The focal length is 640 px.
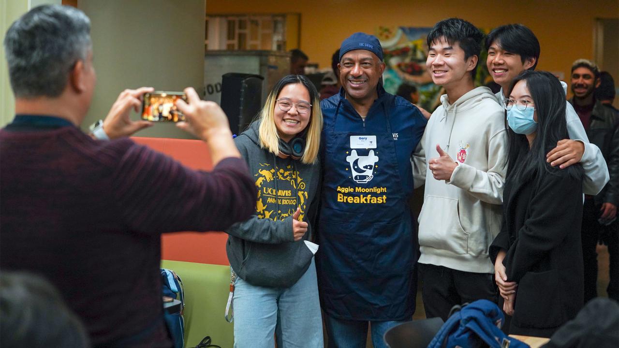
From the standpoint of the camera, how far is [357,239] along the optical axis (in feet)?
9.41

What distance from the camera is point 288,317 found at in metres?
2.72

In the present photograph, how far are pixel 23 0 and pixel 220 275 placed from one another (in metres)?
1.76

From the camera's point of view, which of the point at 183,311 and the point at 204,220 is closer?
the point at 204,220

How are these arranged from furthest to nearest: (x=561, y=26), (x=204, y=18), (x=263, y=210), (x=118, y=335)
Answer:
(x=561, y=26) → (x=204, y=18) → (x=263, y=210) → (x=118, y=335)

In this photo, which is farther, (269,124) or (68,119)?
(269,124)

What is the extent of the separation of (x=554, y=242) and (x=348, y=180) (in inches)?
36.1

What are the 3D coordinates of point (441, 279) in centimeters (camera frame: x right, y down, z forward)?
(58, 46, 279)

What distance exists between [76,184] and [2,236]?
182mm

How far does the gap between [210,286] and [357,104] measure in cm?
122

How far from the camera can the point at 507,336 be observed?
6.72ft

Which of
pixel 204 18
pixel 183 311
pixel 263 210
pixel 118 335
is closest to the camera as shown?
pixel 118 335

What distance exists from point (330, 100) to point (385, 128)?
0.31 m

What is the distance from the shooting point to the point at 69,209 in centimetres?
122

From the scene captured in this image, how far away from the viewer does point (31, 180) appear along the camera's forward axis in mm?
1221

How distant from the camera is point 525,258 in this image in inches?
96.6

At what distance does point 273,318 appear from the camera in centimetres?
269

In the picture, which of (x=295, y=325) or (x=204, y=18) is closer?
(x=295, y=325)

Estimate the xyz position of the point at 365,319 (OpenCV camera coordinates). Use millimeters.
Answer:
(257, 665, 2906)

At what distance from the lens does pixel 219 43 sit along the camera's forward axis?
10.3 meters

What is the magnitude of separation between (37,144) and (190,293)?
2227 mm

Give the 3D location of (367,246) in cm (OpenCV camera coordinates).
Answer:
(26, 33, 287)

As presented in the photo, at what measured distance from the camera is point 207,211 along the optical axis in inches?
51.7
